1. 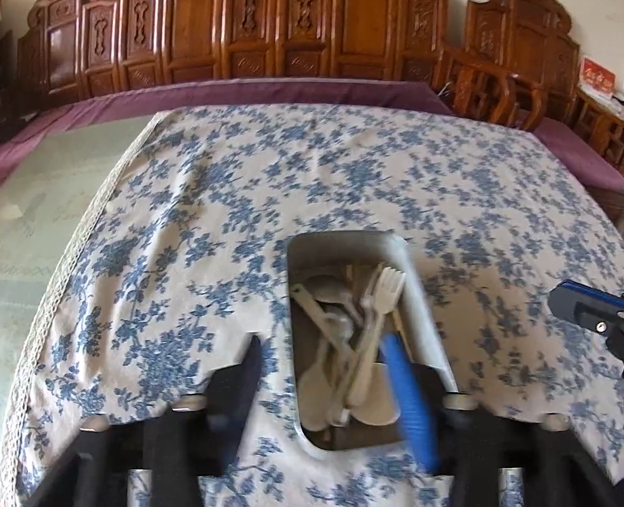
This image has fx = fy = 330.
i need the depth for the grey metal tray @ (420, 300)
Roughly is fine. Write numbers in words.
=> twenty-nine centimetres
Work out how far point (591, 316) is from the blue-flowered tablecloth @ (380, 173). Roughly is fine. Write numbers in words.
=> forty-two centimetres
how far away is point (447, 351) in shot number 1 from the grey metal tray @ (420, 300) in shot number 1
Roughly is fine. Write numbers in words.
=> seven centimetres
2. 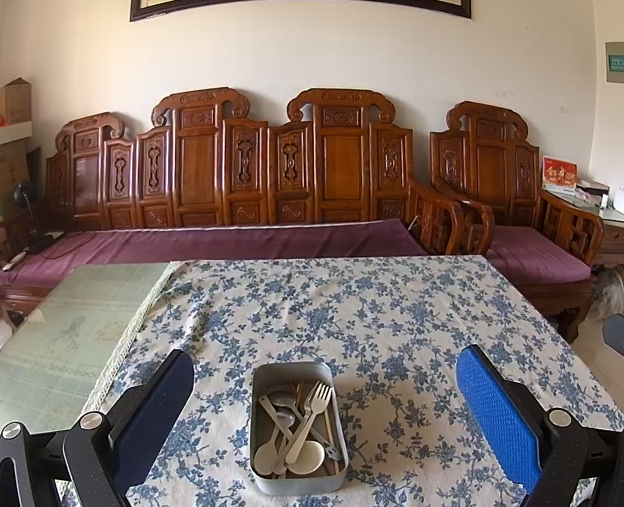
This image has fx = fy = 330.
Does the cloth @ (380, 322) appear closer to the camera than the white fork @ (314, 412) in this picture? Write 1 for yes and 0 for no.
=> 0
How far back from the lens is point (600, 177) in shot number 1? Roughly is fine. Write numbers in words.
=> eighty-five centimetres
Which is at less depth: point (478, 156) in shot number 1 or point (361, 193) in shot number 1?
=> point (361, 193) in shot number 1
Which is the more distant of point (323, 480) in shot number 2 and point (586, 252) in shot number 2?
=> point (586, 252) in shot number 2
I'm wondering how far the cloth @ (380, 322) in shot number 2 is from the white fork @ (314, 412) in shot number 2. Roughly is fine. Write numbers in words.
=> twenty-eight centimetres
